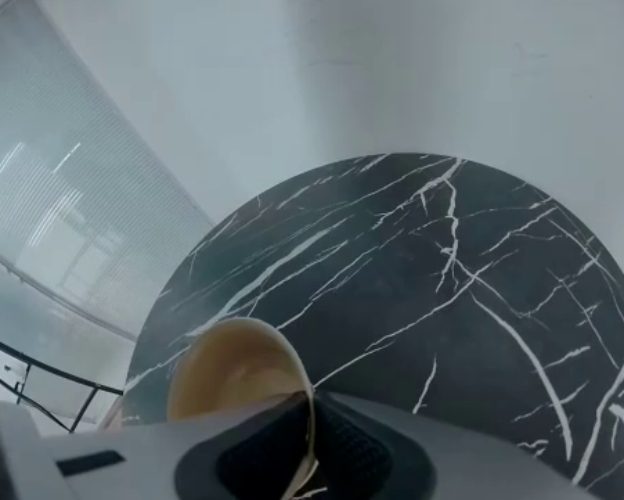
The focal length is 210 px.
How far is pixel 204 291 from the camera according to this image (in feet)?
1.124

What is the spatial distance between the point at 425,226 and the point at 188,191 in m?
1.408

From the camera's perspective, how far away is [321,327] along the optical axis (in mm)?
221

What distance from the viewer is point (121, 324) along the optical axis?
3.948 feet

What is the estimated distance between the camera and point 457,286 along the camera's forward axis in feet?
0.641

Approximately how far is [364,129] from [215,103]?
0.667 meters

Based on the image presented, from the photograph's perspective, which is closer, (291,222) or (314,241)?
(314,241)

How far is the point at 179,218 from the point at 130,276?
1.771 ft

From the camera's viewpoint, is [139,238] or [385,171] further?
[139,238]

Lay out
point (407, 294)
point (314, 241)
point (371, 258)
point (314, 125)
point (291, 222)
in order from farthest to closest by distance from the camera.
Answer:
1. point (314, 125)
2. point (291, 222)
3. point (314, 241)
4. point (371, 258)
5. point (407, 294)

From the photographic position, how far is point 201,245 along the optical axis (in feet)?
1.499

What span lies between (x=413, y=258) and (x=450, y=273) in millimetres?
47

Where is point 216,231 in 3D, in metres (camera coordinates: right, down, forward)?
(-0.222, -0.047, 0.468)

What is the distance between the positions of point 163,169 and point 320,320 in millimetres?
1393

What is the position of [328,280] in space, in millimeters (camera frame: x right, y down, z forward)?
(21, 38, 261)

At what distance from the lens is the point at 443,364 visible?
151 mm

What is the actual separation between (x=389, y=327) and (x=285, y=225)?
252 mm

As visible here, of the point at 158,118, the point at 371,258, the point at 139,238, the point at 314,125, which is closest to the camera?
the point at 371,258

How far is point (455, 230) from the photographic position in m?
0.242

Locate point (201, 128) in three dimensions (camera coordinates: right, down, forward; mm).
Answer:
(-553, -642, 957)

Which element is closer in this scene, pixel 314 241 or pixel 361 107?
pixel 314 241

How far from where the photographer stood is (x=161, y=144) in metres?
1.045

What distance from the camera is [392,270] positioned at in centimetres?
23.7
